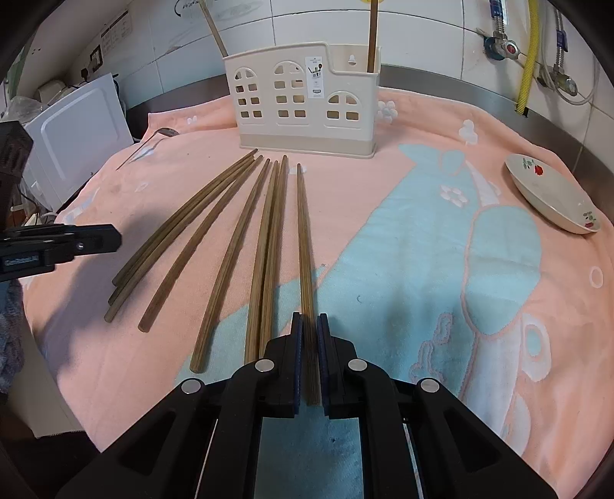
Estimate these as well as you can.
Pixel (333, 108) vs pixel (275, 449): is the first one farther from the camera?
yes
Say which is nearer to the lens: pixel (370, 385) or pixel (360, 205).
pixel (370, 385)
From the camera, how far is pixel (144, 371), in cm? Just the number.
11.3
